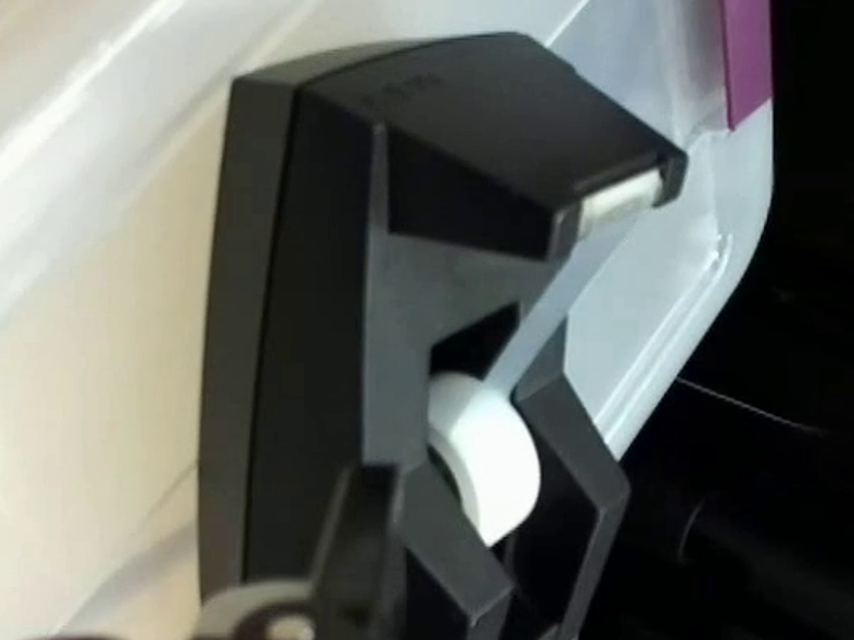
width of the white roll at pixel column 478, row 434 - 19 mm.
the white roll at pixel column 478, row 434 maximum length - 34 mm.
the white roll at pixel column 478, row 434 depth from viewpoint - 224 mm.
